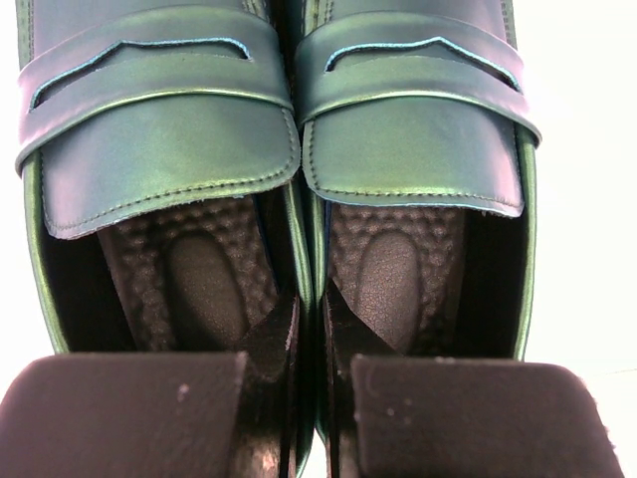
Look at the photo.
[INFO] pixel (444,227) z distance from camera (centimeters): 16.8
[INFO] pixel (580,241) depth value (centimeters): 24.3
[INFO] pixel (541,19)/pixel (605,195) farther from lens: pixel (605,195)
